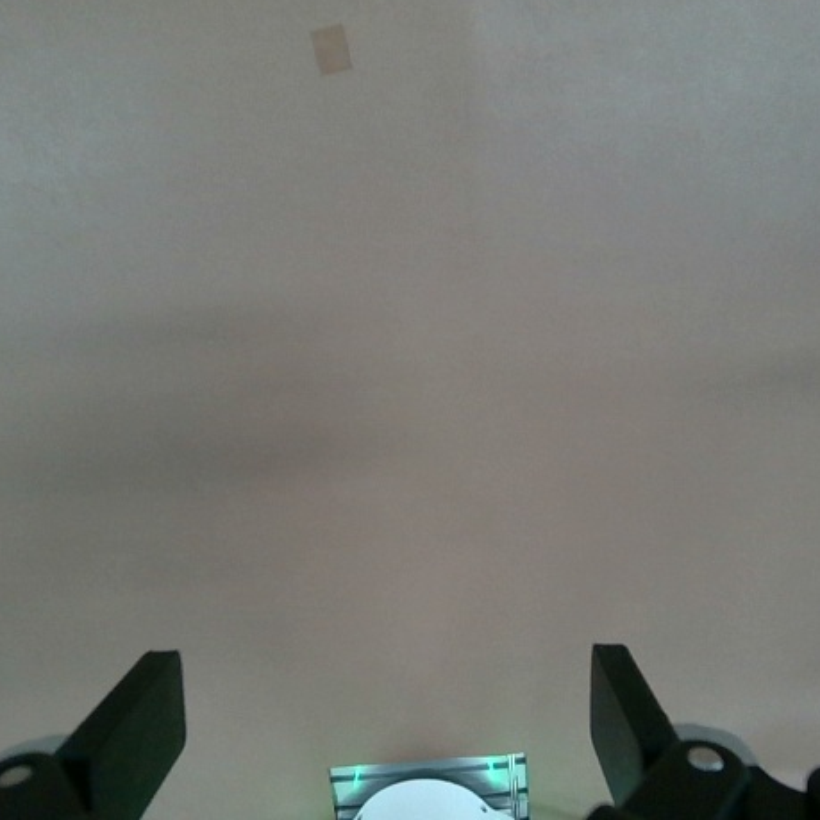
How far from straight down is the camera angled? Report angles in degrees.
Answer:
19
